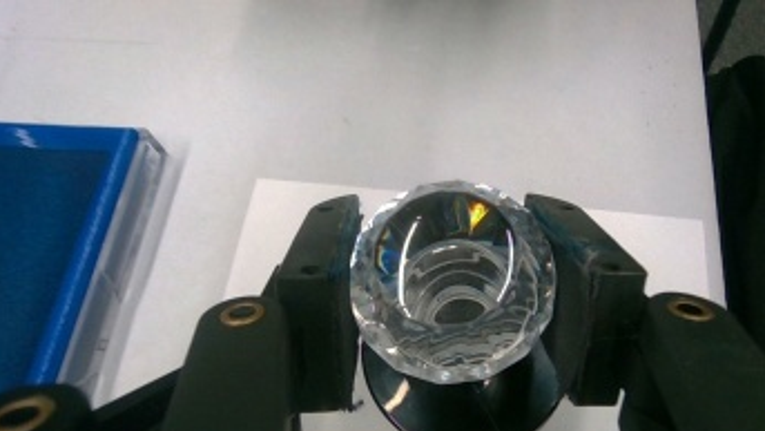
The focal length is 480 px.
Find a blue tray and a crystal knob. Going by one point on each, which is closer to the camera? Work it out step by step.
Blue tray: pixel (34, 177), depth ≈ 15.6 cm
Crystal knob: pixel (451, 257), depth ≈ 10.5 cm
Comparison: 10.5 < 15.6
Closer to the camera: crystal knob
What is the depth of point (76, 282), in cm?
14.1
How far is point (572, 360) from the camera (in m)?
0.089
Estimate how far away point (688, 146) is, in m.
0.159
